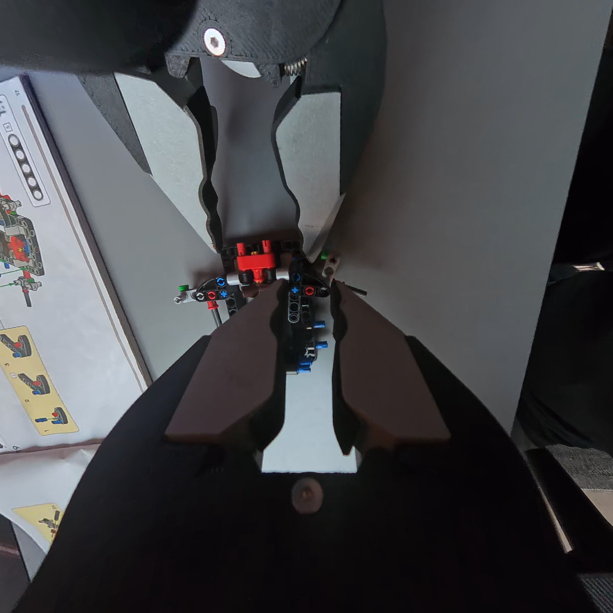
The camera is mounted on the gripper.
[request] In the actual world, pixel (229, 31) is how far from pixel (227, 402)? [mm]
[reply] The distance is about 101 mm.
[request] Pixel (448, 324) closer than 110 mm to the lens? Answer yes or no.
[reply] No
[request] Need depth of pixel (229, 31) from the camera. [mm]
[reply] Maybe 75 mm.
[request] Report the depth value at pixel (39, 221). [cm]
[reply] Around 18.9 cm.
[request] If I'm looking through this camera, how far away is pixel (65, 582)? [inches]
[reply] 1.7 in or so.
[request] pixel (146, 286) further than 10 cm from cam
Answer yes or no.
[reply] Yes
